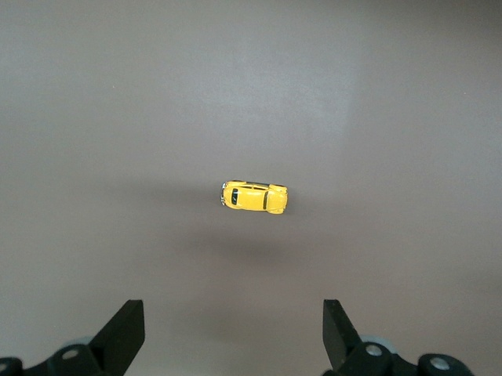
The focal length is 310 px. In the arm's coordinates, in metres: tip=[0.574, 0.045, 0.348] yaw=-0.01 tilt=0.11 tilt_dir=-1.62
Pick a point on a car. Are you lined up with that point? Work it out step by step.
Car: pixel (239, 193)
Where the gripper would land: (247, 190)
Offset right in the picture ~ -0.013 m
Offset up in the picture ~ -0.005 m
Picture right, in the arm's axes = (cos(yaw), sin(yaw)) = (cos(-0.01), sin(-0.01)) = (1.000, -0.010)
Picture up, in the arm's axes = (-sin(yaw), cos(yaw)) = (0.010, 1.000)
Move = offset right * picture right + offset up * picture up = -0.013 * (1.000, -0.010) + (-0.005) * (0.010, 1.000) = (-0.013, -0.005) m
New position = tip + move = (0.574, 0.045) + (-0.013, -0.005) = (0.561, 0.040) m
Distance to move = sqrt((-0.013)**2 + (-0.005)**2) = 0.014 m
Lined up (within 0.02 m)? 0.014 < 0.02, so yes
